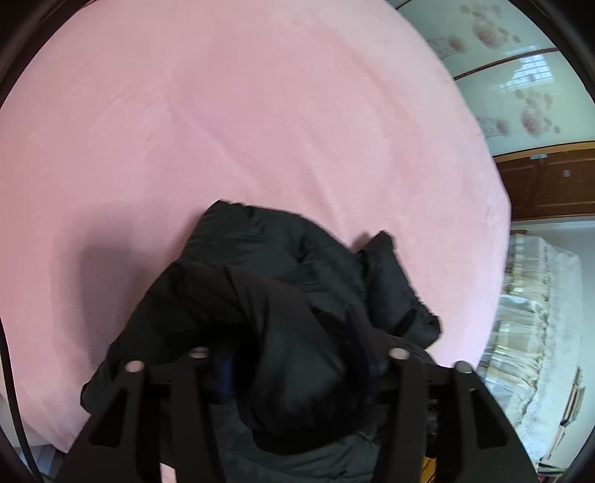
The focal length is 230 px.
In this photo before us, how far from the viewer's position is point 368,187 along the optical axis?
30.3 centimetres

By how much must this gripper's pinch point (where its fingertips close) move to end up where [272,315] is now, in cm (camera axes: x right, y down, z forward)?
(-1.0, -0.8, -3.8)

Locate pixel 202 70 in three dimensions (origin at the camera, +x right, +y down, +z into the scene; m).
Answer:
(-0.113, -0.214, 0.192)

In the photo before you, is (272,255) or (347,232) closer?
(272,255)

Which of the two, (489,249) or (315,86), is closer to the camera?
(315,86)

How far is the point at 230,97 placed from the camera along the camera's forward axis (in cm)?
21.1

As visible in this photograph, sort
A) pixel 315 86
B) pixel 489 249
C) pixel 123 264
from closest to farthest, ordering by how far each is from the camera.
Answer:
pixel 123 264, pixel 315 86, pixel 489 249

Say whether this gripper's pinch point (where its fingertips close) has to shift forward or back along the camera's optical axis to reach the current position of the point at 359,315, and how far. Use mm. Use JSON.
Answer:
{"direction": "back", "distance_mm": 32}

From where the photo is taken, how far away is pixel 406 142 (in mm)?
360

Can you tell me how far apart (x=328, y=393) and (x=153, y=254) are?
0.587 feet

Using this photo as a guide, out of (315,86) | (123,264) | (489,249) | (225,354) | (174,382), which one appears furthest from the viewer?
(489,249)

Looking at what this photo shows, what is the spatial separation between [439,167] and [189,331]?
542 mm

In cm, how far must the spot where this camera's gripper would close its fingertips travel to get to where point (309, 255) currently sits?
8.3

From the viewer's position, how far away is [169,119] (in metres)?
0.18

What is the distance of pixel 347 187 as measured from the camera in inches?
11.18

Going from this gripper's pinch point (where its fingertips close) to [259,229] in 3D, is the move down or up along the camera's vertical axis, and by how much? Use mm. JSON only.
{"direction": "up", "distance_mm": 53}

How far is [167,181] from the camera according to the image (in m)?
0.18

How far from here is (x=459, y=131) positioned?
538mm

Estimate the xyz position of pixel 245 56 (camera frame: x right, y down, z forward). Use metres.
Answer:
(-0.068, -0.258, 0.217)

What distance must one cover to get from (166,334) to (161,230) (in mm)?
110

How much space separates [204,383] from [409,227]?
1.192 ft

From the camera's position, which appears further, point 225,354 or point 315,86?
point 315,86

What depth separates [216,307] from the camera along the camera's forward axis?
99mm

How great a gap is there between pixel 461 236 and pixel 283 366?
1.851ft

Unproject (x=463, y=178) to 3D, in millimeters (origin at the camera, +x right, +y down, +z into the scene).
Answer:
(464, -203, 498)

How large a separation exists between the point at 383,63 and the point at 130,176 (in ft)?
1.75

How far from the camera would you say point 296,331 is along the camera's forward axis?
92 mm
